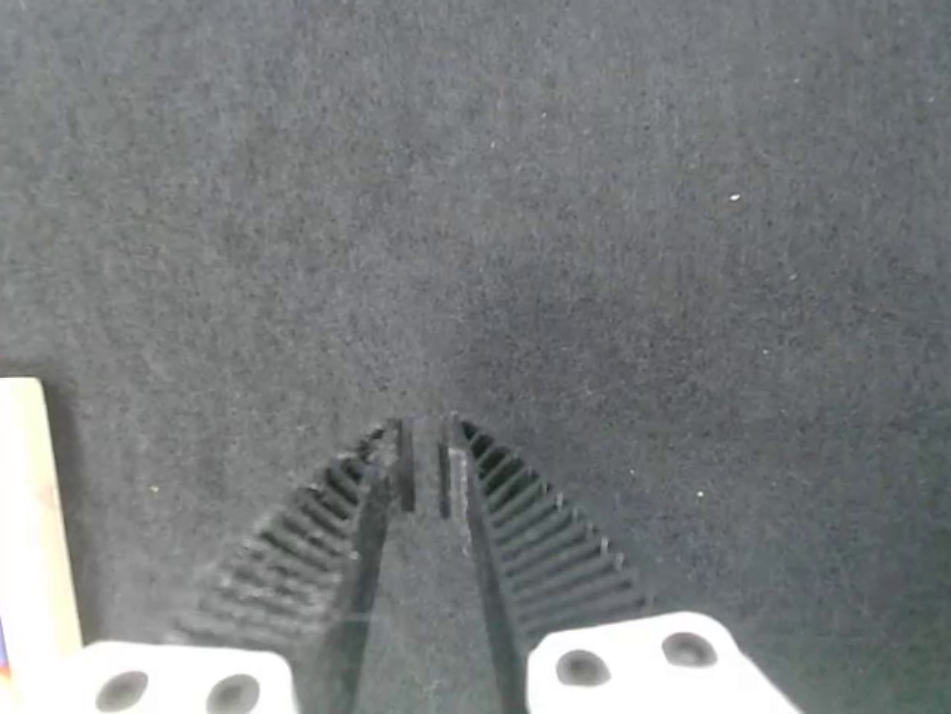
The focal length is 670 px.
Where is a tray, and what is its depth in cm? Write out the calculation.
Pixel: (30, 521)
Endpoints: (41, 386), (41, 661)
Span in the image = 661 - 386 = 275 px
Actual span ≈ 5.7 cm
Depth = focal length * actual span / span in the image = 670 * 5.7 / 275 = 13.9 cm
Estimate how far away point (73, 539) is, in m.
0.146
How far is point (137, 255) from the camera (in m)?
0.139
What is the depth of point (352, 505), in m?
0.101
